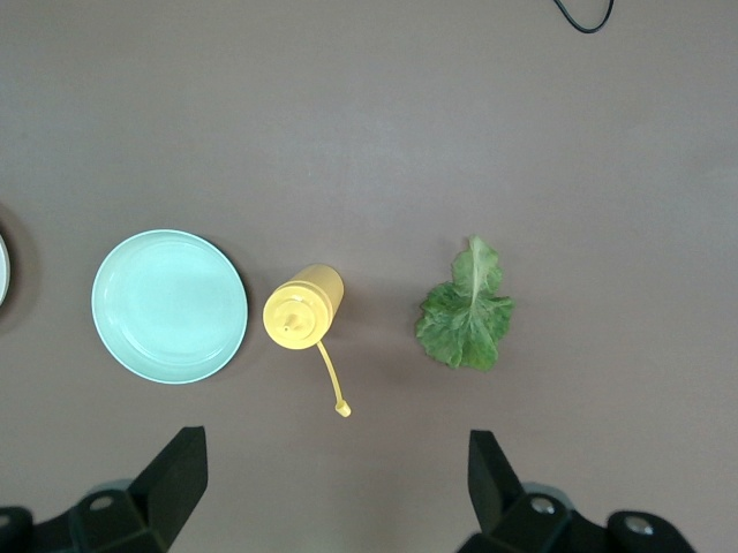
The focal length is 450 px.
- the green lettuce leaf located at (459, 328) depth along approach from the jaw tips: 40 centimetres
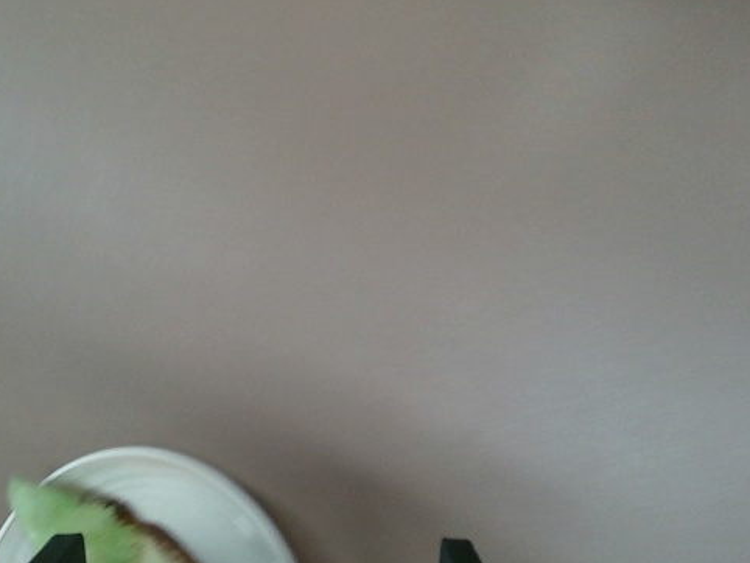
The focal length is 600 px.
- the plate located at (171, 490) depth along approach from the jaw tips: 16 centimetres
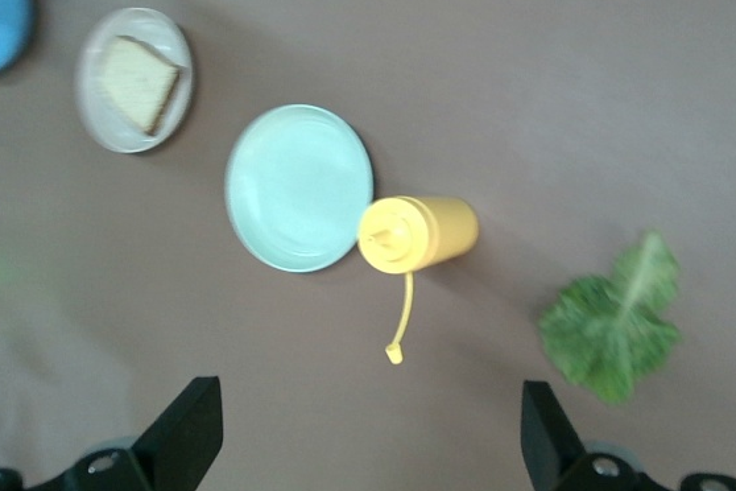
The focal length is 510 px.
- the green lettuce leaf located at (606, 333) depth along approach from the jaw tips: 32 centimetres
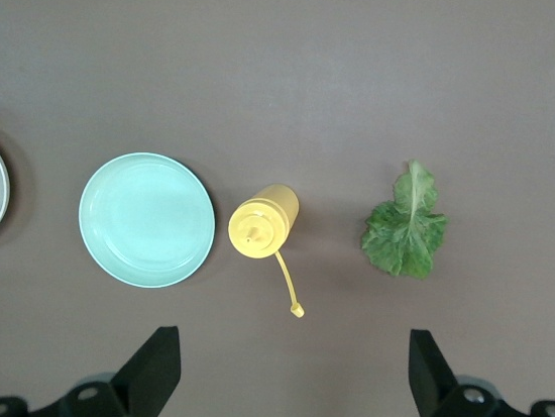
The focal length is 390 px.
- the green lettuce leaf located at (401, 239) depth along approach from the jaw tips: 40 centimetres
